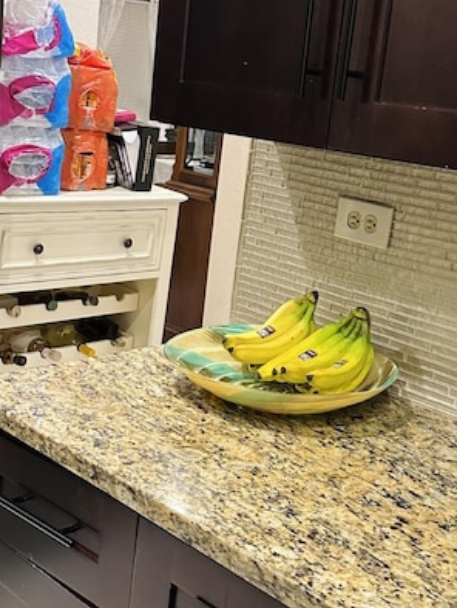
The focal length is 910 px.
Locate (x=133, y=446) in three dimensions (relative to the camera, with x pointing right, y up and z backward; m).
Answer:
(-0.13, -0.20, -1.30)

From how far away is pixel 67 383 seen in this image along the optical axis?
1.52m

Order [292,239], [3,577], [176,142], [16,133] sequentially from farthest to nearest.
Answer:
[176,142]
[16,133]
[292,239]
[3,577]

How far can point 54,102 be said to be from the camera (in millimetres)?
2715

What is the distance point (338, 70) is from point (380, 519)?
0.61 meters

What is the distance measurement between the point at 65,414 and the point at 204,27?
65cm

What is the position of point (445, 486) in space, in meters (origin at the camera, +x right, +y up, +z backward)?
(0.31, -0.26, -1.29)

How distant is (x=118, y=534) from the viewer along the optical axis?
1.24 m

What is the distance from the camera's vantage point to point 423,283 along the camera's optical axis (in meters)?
1.57

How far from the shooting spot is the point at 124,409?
143 cm

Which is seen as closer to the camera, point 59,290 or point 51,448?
point 51,448

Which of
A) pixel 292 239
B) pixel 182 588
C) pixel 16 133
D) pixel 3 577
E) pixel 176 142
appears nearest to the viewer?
pixel 182 588

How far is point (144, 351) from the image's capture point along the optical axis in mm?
1739

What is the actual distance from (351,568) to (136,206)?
6.90 ft

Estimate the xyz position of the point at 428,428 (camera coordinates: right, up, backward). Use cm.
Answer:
(33, -20, -151)

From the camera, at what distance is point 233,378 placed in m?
1.49

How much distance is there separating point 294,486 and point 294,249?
0.64 metres

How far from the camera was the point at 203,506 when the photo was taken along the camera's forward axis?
1139 millimetres

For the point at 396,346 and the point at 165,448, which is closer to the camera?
the point at 165,448

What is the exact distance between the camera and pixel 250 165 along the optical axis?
5.94ft

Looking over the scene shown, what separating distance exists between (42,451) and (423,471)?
55 cm

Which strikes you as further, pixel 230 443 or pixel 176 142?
pixel 176 142

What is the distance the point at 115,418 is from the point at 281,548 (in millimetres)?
417
